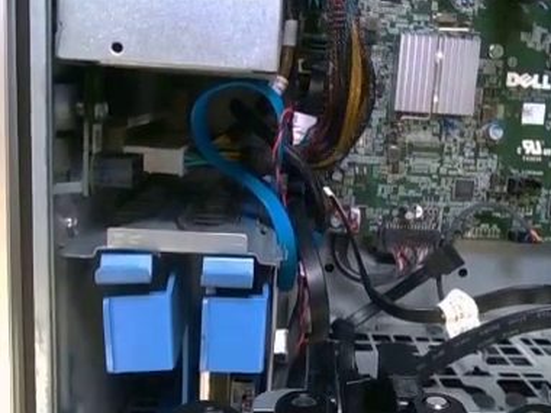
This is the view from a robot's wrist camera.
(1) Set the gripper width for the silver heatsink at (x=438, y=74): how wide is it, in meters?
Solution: 0.043
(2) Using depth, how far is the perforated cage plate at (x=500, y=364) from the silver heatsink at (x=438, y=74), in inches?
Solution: 6.3
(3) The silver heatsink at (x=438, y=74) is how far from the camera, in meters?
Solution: 0.306
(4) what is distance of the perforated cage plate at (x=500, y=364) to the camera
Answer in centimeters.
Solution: 31.1
